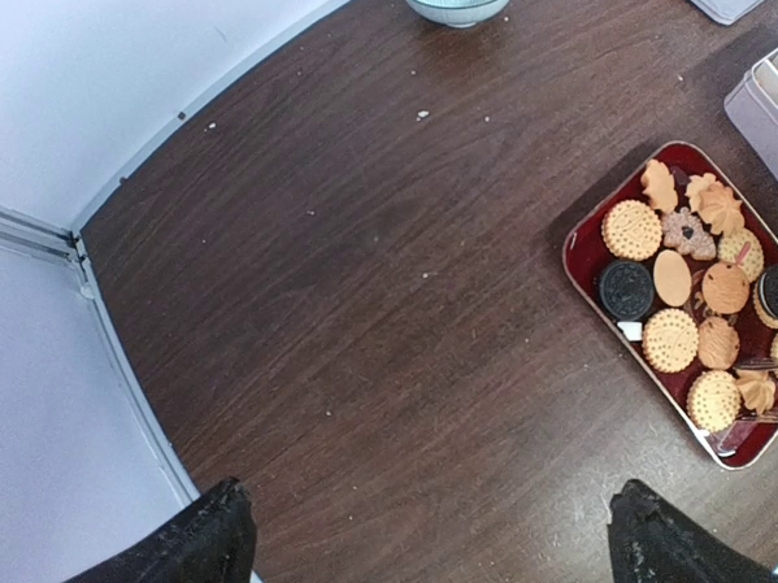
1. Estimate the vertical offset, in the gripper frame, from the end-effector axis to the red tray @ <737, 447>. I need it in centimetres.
The TCP, moving up or down in the gripper frame to center on the red tray @ <737, 447>, needs to go 14.8 centimetres down.
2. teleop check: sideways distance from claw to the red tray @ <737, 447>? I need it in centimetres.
25.0 centimetres right to line up with the red tray @ <737, 447>.
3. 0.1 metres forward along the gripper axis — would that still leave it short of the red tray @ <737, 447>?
yes
